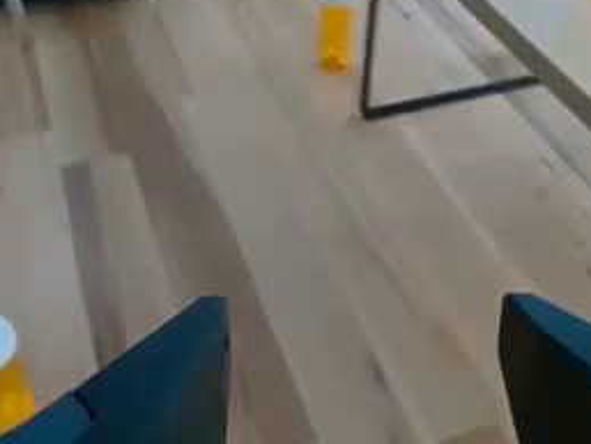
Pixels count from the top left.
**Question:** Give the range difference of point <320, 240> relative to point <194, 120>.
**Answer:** -7.6cm

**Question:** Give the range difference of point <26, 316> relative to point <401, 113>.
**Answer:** -12.7cm

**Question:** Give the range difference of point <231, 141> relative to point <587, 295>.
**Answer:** 8.7cm

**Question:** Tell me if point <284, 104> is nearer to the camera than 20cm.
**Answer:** no

